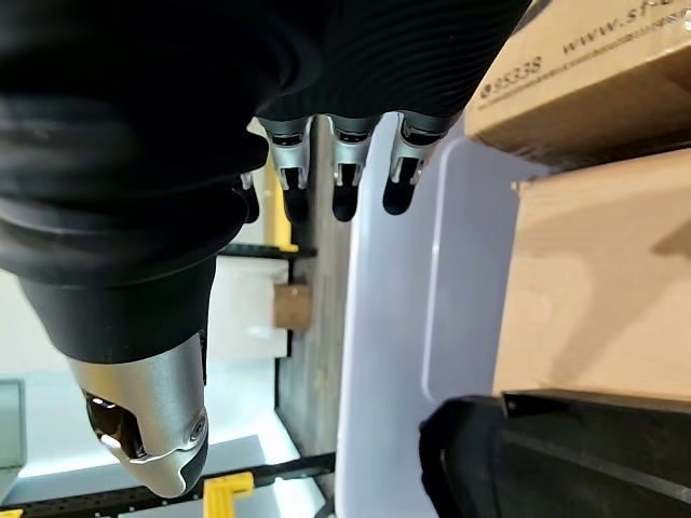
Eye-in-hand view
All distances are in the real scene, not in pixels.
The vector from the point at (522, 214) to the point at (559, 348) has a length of 9.6 centimetres.
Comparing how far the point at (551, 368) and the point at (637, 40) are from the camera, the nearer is the point at (637, 40).
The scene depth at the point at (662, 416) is 17.1 centimetres.
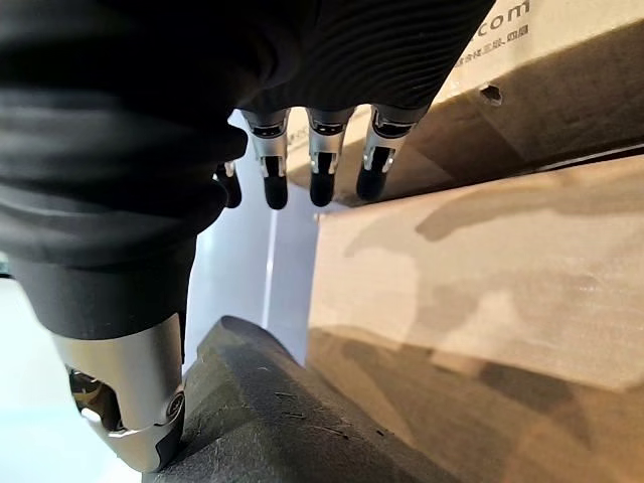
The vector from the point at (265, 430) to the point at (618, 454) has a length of 12.9 centimetres.
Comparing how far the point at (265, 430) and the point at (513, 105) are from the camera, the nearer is the point at (265, 430).
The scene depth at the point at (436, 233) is 18.8 centimetres.
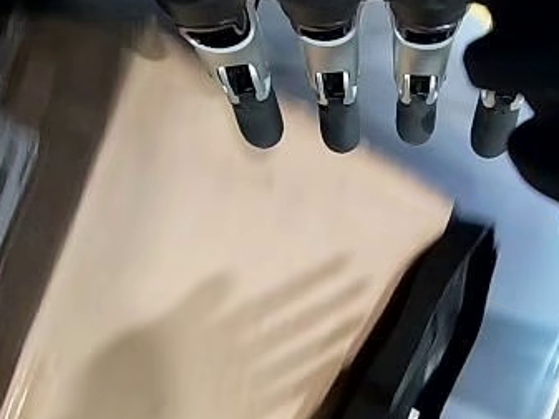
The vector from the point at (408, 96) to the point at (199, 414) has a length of 18.8 centimetres.
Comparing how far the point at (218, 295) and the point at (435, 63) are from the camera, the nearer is the point at (435, 63).
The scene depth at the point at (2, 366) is 20.5 centimetres.
